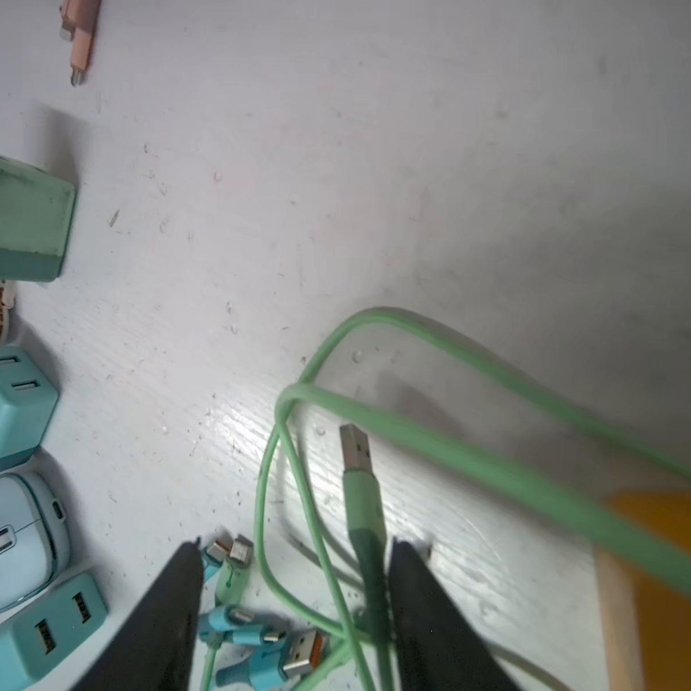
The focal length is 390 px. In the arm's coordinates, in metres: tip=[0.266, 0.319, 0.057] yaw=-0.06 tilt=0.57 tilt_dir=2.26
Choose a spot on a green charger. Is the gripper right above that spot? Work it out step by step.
Green charger: pixel (19, 651)
Going straight down, the gripper lands at: (351, 486)
Offset right in the picture: about -0.133 m
Offset up in the picture: about -0.077 m
Picture right, in the arm's axes = (cos(yaw), sin(yaw)) = (cos(-0.06), sin(-0.06)) = (0.998, -0.060)
Picture up, in the arm's axes = (-sin(yaw), cos(yaw)) = (0.060, 0.998)
Move = offset right * picture right + offset up * picture up = -0.133 * (0.998, -0.060) + (-0.077) * (0.060, 0.998) = (-0.137, -0.069) m
New position = tip + move = (0.266, 0.319) + (-0.137, -0.069) = (0.129, 0.250) m
Length of the move = sqrt((-0.137)^2 + (-0.069)^2) = 0.153 m
Lined up (within 0.02 m)? 0.153 >= 0.02, so no
